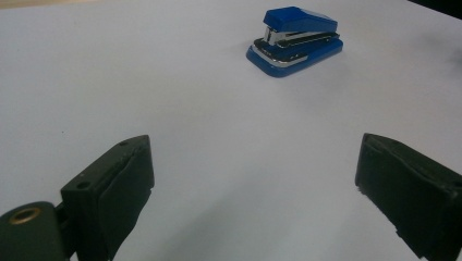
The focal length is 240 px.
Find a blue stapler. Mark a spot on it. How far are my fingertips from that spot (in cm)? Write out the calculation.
Where the fingertips would meet: at (251, 146), depth ≈ 11.4 cm
Blue stapler: at (301, 40), depth ≈ 26.6 cm
Forward = object depth − fingertip depth = 26.6 − 11.4 = 15.2 cm
Right of the fingertips ≈ 6.9 cm
Down from the fingertips ≈ -10.9 cm
Total distance = √(forward² + right² + down²) = √(15.2² + 6.9² + (-10.9)²) = 19.9 cm
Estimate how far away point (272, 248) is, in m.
0.14
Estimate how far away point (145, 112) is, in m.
0.20
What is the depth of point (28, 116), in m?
0.18
